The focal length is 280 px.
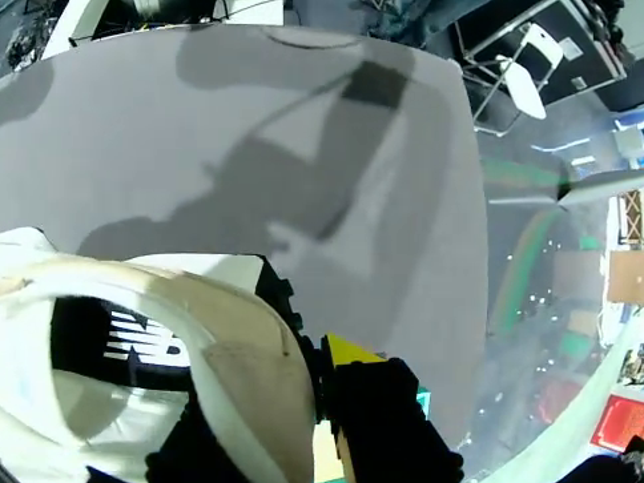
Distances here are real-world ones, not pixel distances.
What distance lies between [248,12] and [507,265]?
1.964 meters

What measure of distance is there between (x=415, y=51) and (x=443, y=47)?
1514mm

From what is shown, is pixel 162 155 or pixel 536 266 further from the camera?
pixel 536 266

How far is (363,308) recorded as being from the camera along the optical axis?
1.488 ft

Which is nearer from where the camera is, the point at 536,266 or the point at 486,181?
the point at 486,181

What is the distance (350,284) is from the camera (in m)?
0.447

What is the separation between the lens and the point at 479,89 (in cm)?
156.2

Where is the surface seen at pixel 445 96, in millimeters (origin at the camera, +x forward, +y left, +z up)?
(515, -272, 314)

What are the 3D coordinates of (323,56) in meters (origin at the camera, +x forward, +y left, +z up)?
(0.436, -0.006, 0.338)

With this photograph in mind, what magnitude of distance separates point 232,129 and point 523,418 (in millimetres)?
3119

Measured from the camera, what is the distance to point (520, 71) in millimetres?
1179

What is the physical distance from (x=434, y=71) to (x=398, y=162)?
26.9 centimetres

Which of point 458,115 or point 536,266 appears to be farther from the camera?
point 536,266

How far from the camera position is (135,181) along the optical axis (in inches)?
13.80

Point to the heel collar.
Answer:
(230, 353)

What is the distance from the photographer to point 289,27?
0.417 meters

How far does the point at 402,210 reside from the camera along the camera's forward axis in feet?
1.562

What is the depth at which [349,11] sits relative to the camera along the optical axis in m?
1.334
